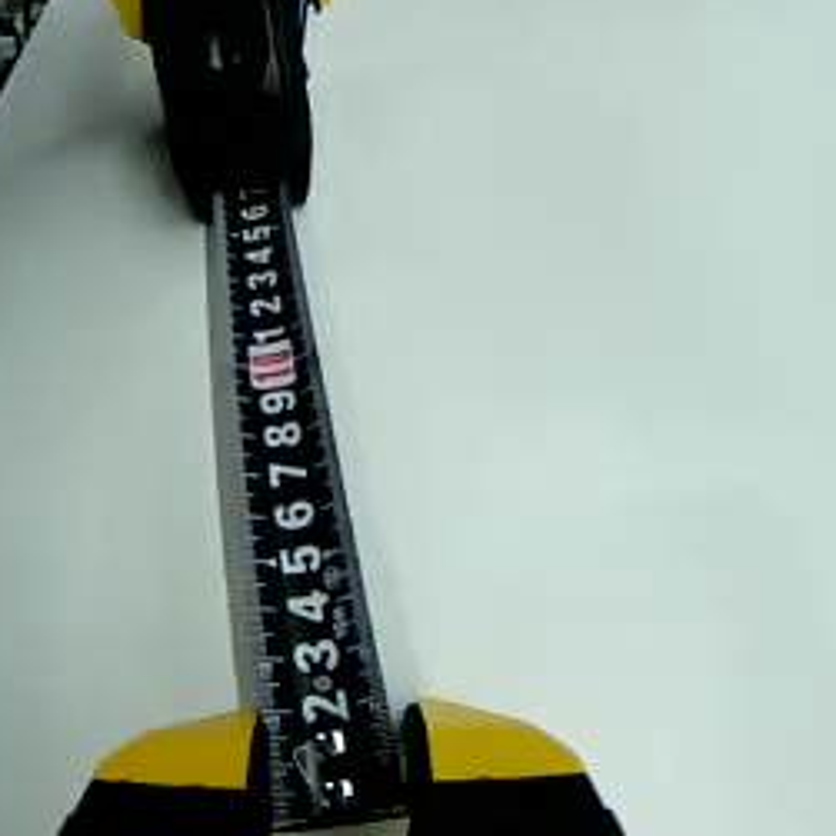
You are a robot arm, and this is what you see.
the tape measure aperture needed	2.6 centimetres
